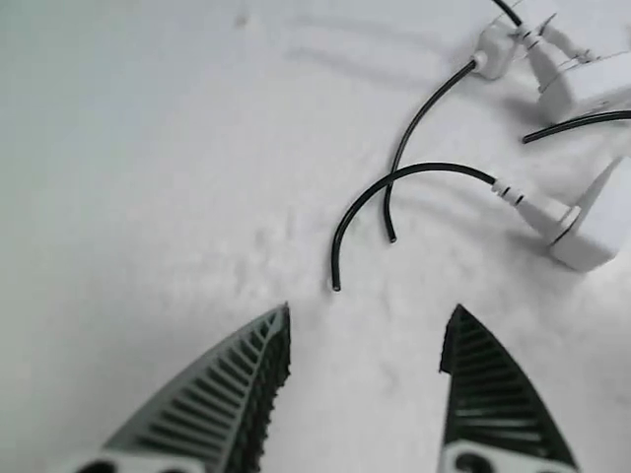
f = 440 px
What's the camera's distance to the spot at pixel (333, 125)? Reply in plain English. Seen from the camera, the spot at pixel (333, 125) lies at a depth of 27.5 cm.
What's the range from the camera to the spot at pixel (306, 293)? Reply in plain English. Along the camera's viewing axis, the spot at pixel (306, 293) is 22.5 cm out.
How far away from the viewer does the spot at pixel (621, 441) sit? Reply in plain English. The camera sees the spot at pixel (621, 441) at a depth of 17.6 cm.
